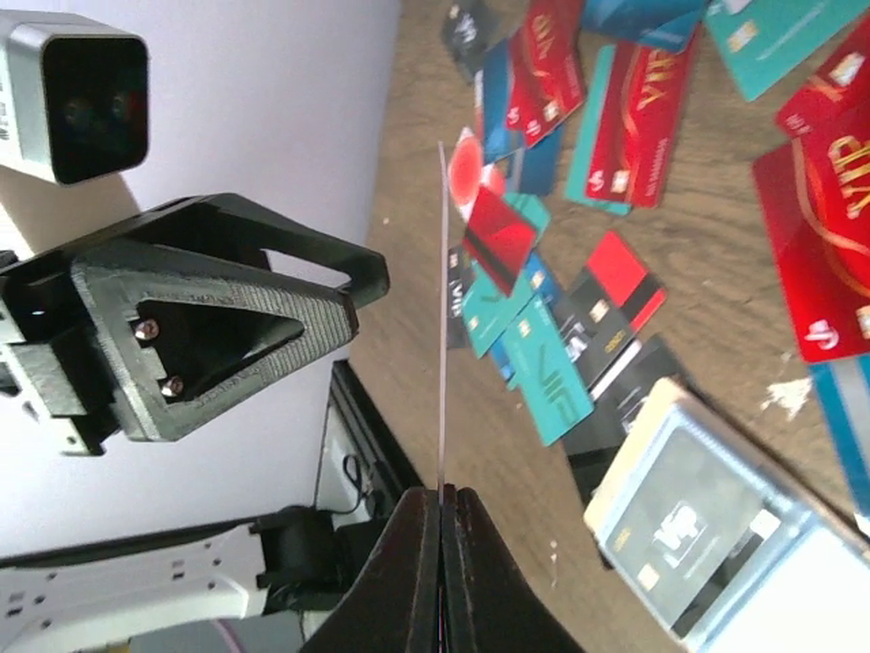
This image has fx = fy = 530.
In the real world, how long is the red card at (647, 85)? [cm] 7.6 centimeters, roughly.
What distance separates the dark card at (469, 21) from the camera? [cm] I'd say 42.2 centimeters.
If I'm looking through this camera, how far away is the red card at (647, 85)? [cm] I'd estimate 26.9 centimeters.
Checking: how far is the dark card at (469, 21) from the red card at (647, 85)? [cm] They're about 21.1 centimeters apart.
